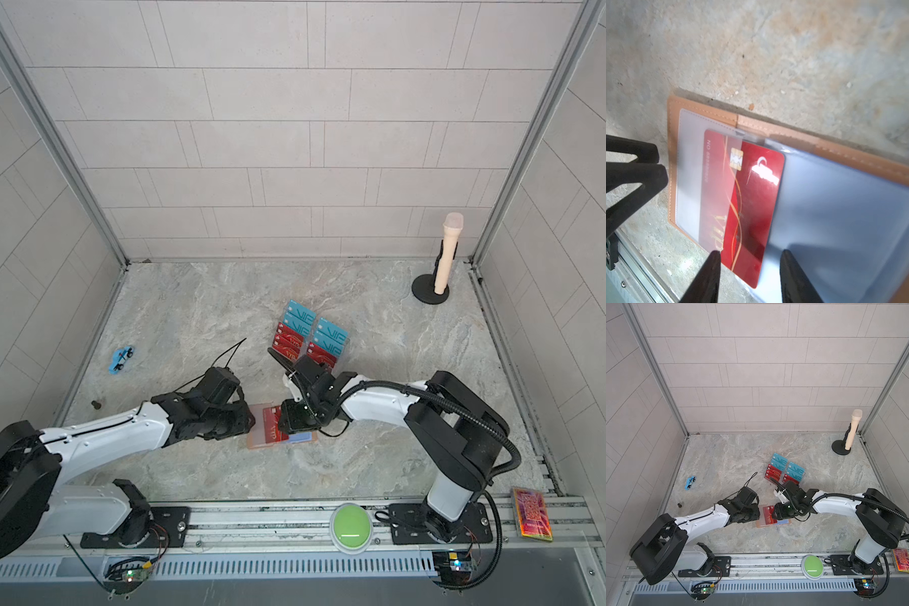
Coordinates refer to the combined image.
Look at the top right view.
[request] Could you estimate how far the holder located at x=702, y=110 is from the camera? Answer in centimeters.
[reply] 11.1 cm
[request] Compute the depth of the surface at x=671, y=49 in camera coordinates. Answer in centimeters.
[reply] 11.8 cm
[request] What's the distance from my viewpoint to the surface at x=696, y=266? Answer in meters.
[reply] 0.148 m
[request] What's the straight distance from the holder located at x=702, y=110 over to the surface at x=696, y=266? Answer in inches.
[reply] 5.2 in
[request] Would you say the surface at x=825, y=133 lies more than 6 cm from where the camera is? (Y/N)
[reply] Y
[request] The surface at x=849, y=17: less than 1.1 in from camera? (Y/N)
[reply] N
